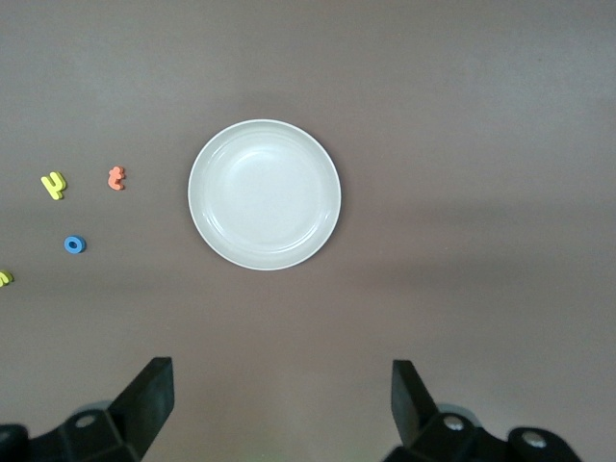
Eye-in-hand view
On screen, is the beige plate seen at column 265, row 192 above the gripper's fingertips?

Yes.

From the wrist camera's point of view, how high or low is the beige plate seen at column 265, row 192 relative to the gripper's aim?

Up: 73 millimeters.

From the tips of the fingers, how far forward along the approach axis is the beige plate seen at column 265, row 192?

350 millimeters.

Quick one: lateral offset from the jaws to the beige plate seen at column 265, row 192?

Left: 47 millimeters.

